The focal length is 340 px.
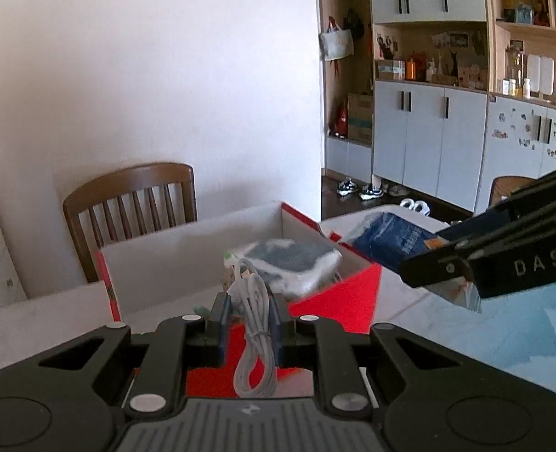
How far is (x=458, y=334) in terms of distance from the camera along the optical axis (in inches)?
15.38

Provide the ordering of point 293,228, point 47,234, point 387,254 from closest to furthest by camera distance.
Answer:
1. point 387,254
2. point 293,228
3. point 47,234

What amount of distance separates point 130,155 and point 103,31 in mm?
424

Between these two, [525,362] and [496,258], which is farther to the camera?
[525,362]

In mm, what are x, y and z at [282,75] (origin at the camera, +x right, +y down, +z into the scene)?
(24, -571, 1224)

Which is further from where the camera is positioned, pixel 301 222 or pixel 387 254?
pixel 301 222

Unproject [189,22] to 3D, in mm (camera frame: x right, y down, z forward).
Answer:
(-281, -672, 966)

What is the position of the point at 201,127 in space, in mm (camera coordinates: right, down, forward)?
(-263, -340, 1136)

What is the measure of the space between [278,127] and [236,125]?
18.0cm

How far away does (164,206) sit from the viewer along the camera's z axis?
44.32 inches

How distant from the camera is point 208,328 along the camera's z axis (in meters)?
0.100

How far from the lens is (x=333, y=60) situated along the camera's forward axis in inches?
110.92

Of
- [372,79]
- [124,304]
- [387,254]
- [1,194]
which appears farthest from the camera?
[372,79]

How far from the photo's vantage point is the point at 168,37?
95.1cm

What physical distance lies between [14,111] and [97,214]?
1.421 ft

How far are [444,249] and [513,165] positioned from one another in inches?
81.99

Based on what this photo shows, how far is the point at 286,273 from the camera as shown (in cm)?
33.7

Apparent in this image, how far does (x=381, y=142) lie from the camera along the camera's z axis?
2616 millimetres

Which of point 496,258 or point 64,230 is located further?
point 64,230

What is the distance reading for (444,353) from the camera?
74mm

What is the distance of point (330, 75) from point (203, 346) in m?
3.201

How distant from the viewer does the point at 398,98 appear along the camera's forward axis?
2.329 metres

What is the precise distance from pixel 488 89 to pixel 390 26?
1035 millimetres
